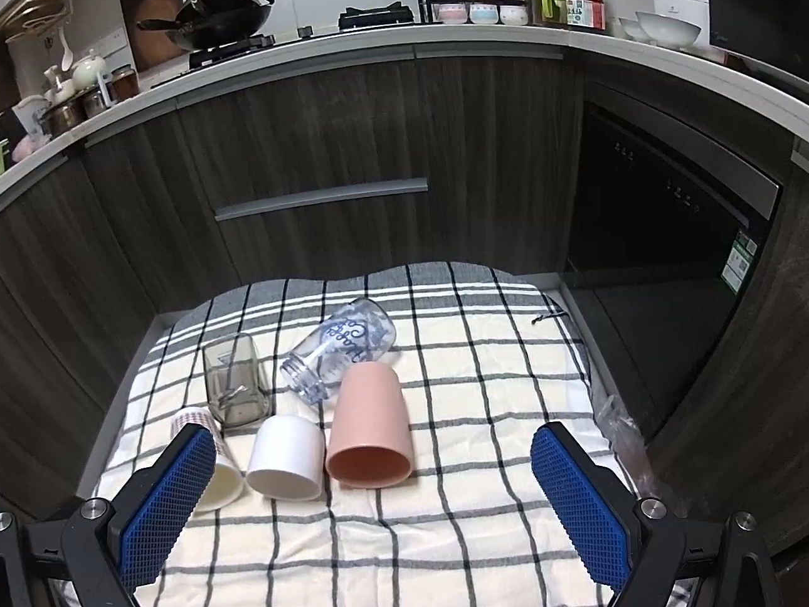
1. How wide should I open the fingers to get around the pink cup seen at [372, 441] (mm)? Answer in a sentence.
Edge to edge, the pink cup seen at [372, 441] spans 65 mm.
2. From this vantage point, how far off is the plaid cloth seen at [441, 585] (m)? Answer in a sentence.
The range from the camera to the plaid cloth seen at [441, 585] is 0.254 m.
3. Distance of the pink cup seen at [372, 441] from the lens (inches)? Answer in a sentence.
From the lens, the pink cup seen at [372, 441] is about 11.5 in away.
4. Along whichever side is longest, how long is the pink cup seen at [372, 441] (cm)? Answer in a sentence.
At its longest, the pink cup seen at [372, 441] measures roughly 12.1 cm.
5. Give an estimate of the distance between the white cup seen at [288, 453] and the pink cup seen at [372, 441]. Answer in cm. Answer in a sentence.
Going straight from the white cup seen at [288, 453] to the pink cup seen at [372, 441] covers 7.3 cm.
